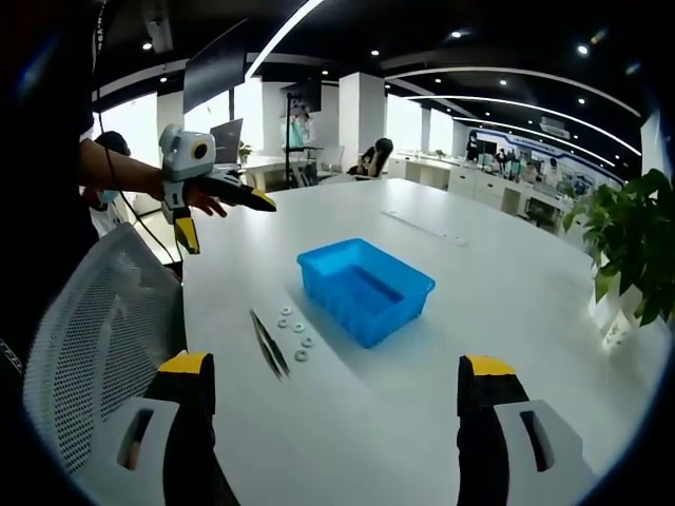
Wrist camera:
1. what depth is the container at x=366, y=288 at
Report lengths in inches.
Somewhere near 13.5in.
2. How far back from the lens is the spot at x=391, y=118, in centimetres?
Close to 416.0cm.
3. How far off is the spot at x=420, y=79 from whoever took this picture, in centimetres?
It's about 357.4cm away.
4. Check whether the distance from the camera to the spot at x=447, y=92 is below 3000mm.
No
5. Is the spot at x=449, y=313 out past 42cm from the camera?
No
